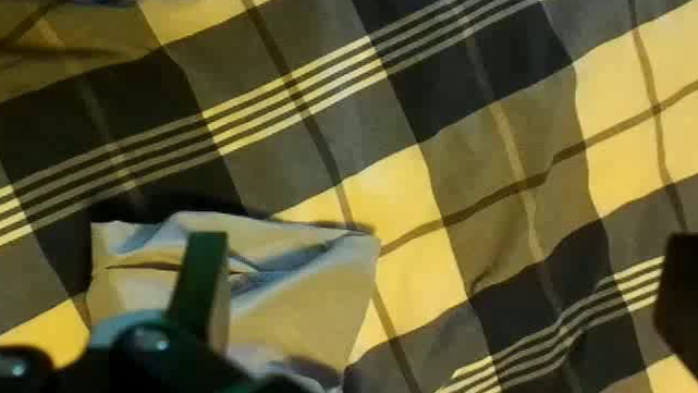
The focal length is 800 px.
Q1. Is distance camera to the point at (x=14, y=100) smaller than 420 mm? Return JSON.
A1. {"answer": false}

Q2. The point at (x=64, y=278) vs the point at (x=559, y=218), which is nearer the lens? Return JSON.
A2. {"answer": "point at (x=64, y=278)"}

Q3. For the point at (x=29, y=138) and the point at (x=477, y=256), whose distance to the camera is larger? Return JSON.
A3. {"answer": "point at (x=477, y=256)"}

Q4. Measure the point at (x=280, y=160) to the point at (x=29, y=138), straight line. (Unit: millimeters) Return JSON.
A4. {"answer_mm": 193}

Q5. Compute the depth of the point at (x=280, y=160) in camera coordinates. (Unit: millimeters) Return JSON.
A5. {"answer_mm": 639}

